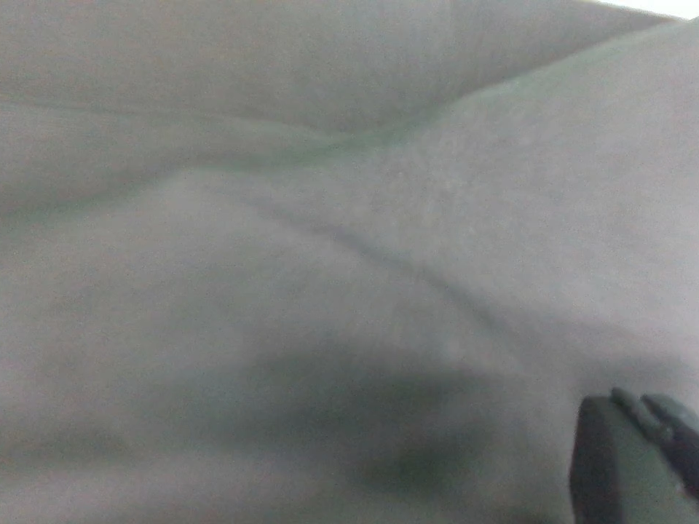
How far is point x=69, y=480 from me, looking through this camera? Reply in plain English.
Point x=69, y=480 lies at roughly 16.2 cm from the camera.

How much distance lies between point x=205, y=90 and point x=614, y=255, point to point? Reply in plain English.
From point x=205, y=90 to point x=614, y=255 it is 11.5 cm.

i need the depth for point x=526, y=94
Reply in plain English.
The distance between the lens and point x=526, y=94 is 17.0 cm.

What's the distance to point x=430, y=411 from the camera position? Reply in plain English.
The range from the camera to point x=430, y=411 is 16.4 cm.

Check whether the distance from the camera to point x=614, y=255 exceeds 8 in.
No

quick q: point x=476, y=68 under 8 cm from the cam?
No

